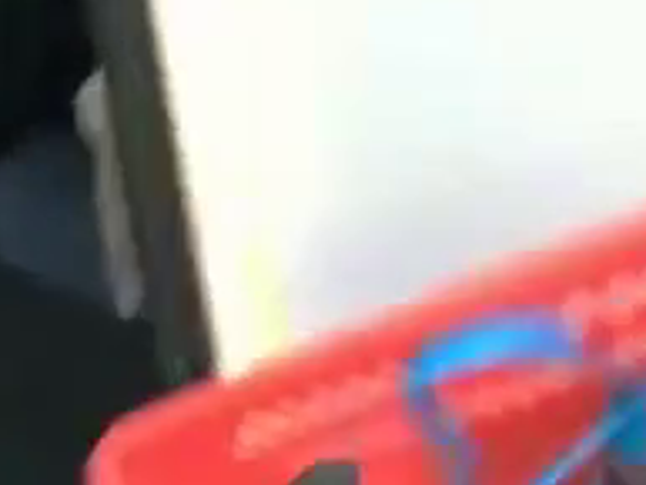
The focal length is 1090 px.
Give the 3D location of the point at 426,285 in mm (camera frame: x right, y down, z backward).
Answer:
(22, 10, -231)

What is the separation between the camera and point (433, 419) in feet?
0.66

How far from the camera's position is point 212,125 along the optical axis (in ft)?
0.88

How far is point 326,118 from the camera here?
0.822 feet

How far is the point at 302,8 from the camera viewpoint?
25.8 cm

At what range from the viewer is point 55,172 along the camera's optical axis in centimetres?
60.4

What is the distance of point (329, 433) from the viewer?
20.3cm

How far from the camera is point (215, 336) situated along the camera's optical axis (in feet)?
0.85

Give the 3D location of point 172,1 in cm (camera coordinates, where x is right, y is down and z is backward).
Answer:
(-3.7, -6.0, -28.0)

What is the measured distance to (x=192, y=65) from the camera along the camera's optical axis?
0.899 ft

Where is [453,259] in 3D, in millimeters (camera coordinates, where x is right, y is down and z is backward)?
(28, 4, -228)

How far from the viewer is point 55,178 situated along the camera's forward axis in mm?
603
